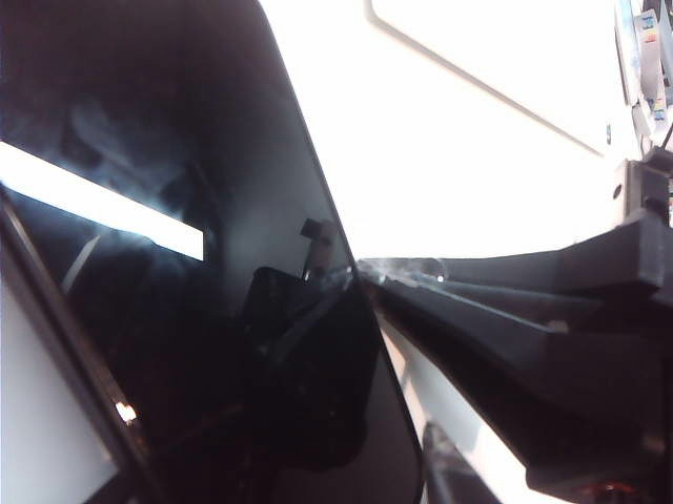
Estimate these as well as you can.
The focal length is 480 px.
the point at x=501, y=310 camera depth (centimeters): 13.7
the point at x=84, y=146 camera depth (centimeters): 8.3
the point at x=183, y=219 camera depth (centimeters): 9.6
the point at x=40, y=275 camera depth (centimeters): 8.0
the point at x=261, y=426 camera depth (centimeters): 10.8
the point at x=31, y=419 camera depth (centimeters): 8.2
